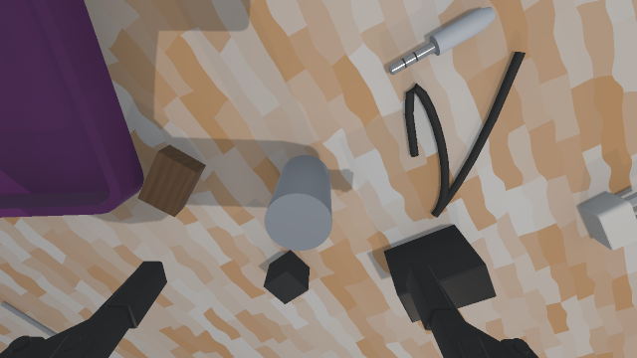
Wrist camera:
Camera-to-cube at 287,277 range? Roughly 220 mm
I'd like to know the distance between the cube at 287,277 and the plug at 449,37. Roughly 206 mm
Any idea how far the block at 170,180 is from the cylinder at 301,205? Roughly 113 mm
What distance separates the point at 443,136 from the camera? Roughly 191 mm
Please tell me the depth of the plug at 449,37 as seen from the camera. Roughly 159 mm
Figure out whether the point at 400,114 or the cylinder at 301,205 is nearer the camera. The cylinder at 301,205
